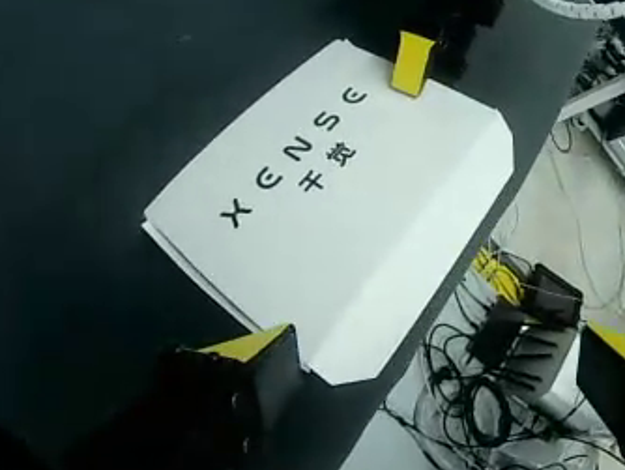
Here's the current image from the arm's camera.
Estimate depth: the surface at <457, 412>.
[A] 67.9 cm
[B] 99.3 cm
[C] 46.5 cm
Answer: B
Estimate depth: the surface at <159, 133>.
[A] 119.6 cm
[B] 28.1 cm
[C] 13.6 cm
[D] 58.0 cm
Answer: B
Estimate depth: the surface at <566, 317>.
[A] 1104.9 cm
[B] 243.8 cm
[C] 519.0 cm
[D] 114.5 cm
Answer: D
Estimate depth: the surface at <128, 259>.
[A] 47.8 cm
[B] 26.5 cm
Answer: B
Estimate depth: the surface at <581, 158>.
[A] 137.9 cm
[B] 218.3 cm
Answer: A
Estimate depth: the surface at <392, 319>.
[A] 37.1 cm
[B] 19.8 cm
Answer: B
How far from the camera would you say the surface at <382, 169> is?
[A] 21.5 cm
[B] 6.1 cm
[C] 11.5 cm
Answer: A
